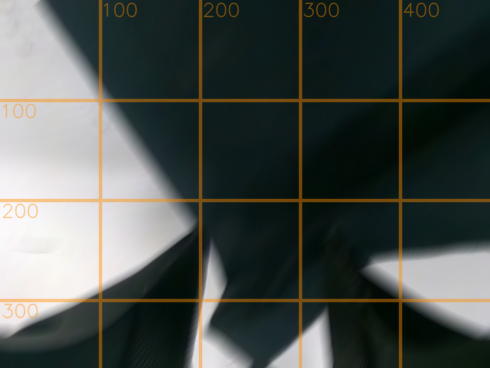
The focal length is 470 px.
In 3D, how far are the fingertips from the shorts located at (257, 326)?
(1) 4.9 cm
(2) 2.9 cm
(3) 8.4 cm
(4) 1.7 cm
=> (3) 8.4 cm
